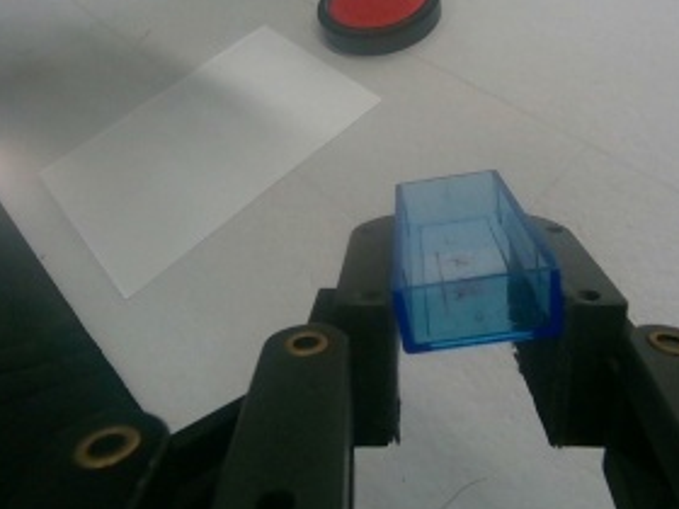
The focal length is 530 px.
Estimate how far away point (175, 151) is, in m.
0.264
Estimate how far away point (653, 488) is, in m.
0.063
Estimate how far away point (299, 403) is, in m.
0.060
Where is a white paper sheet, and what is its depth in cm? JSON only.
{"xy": [158, 180], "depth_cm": 25.5}
